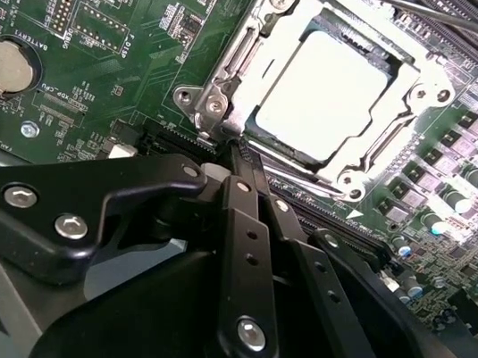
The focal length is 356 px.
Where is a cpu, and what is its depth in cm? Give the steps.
Location: (325, 98)
Endpoints: (293, 147), (356, 52)
Span in pixels = sqrt((356 - 293)**2 + (147 - 52)**2) = 114 px
Actual span ~ 4.4 cm
Distance from the camera = focal length * actual span / span in pixels = 356 * 4.4 / 114 = 13.7 cm
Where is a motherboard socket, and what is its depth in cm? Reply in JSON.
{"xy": [242, 58], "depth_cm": 13.7}
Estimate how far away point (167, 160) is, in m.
0.11
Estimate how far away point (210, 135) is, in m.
0.16
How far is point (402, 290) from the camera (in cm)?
20.2
